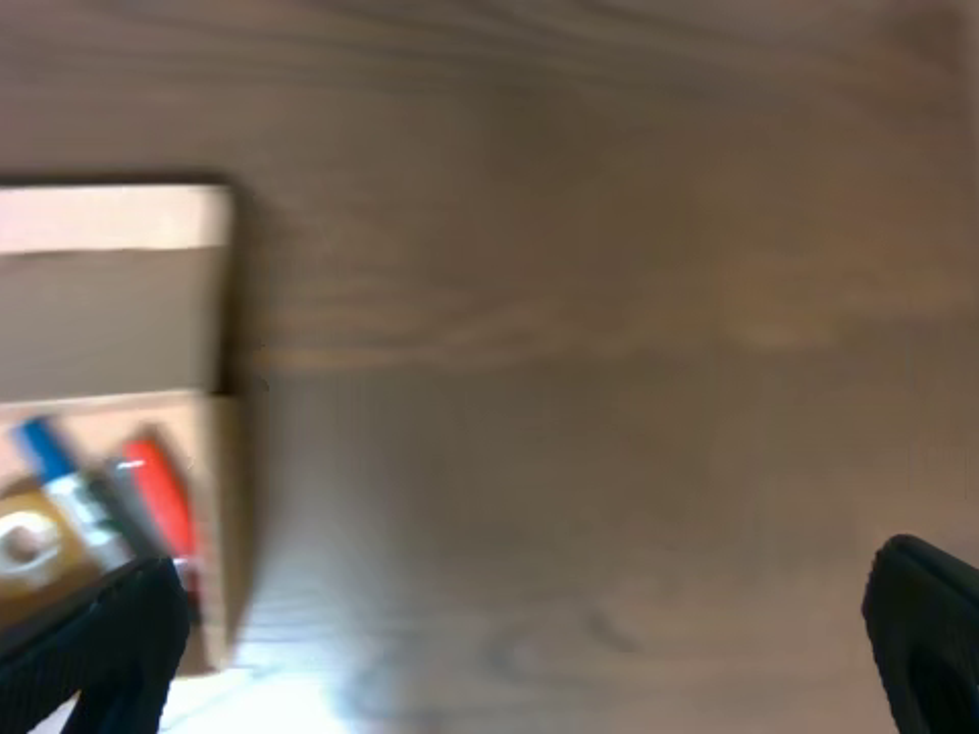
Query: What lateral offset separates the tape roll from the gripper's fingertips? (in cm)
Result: 28.5 to the left
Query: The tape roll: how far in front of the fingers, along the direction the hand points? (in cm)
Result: 22.8
